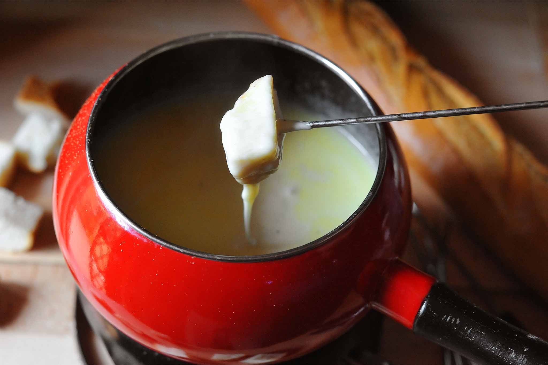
The real-world width of the bread cube at (253,133) is close to three centimetres.
Measured from the camera, the bread cube at (253,133) is forty centimetres away.
Along its longest axis, the bread cube at (253,133) measures five centimetres.
